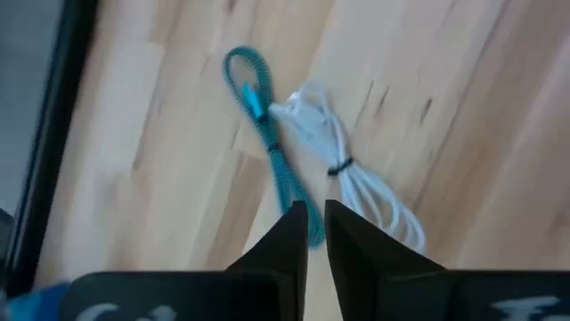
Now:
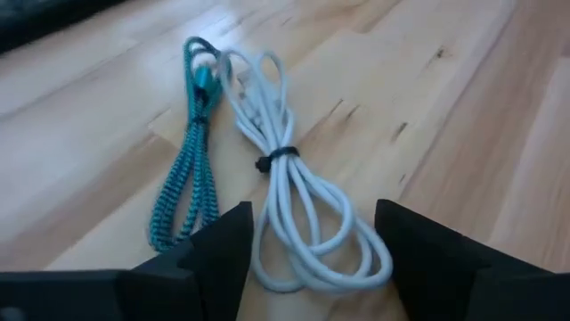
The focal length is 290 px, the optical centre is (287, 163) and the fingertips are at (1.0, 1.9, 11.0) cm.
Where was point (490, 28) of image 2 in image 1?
out of view
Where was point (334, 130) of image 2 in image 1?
[374, 117]
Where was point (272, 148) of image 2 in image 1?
[335, 164]
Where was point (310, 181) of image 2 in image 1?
[368, 182]
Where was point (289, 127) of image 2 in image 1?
[340, 139]
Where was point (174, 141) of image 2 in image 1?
[259, 156]
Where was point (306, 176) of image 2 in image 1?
[364, 179]
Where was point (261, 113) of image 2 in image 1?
[315, 138]
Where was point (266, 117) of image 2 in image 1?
[321, 141]
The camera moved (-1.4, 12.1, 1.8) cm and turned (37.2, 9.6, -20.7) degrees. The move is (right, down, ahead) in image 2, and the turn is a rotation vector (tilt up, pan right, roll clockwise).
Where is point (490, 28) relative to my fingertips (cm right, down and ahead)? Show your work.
In image 1: out of view, so can't triangulate
Depth ≈ 19.7 cm
Right of the camera ≈ 14.0 cm
Down from the camera ≈ -9.3 cm
Offset = (right, down, depth) - fingertips = (14.0, -9.3, 19.7) - (1.0, 1.9, 11.0) = (13.0, -11.2, 8.7) cm
Between the fingers? no
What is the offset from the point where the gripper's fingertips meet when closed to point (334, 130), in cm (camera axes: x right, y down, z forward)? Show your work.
In image 1: (374, 117)
Lens distortion: small
With the camera's turn undone = (374, 117) rotated by (-37.2, -9.6, 20.7) degrees = (306, 343)
Parallax in y = 343 - 130 = 213 px
Pixels from centre = 343 - 163 = 180 px
Depth = (focal length * move down - pixels from centre * move ahead) / parallax = (290 * 12.1 - 180 * 1.8) / 213 = (3509 - 324) / 213 = 3185 / 213 = 15.0 cm
Right of the camera = (x - centre x) * depth / focal length = (334 - 287) * 15.0 / 290 = 2.4 cm
Down from the camera = (y - centre y) * depth / focal length = (130 - 163) * 15.0 / 290 = -1.7 cm
Offset = (right, down, depth) - fingertips = (2.4, -1.7, 15.0) - (1.0, 1.9, 11.0) = (1.4, -3.6, 4.0) cm
Between the fingers? no
